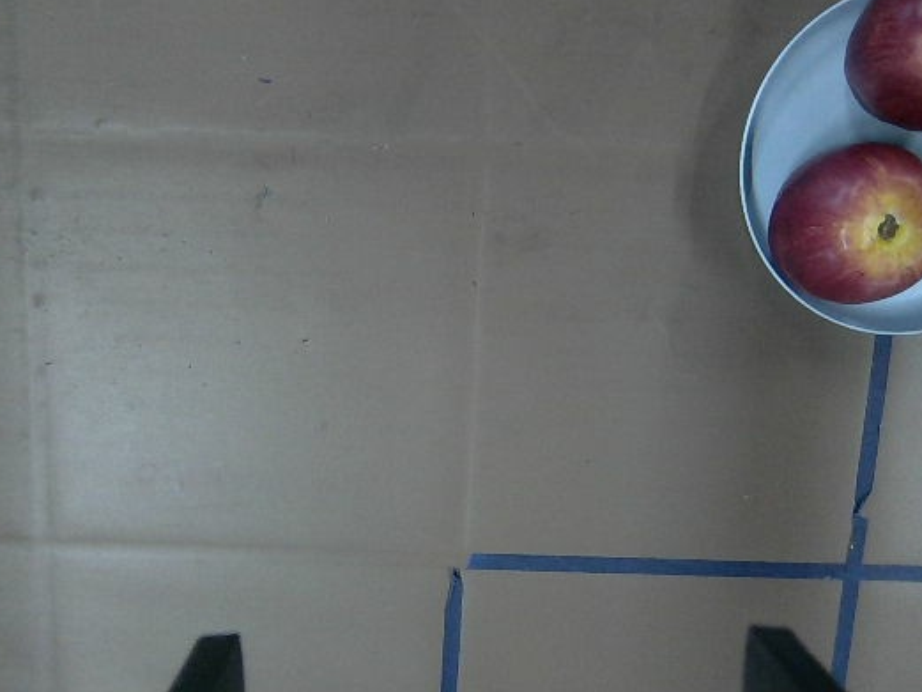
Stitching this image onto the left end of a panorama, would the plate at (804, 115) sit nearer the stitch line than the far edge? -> yes
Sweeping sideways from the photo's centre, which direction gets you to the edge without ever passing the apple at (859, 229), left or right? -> left
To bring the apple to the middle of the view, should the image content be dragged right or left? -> left
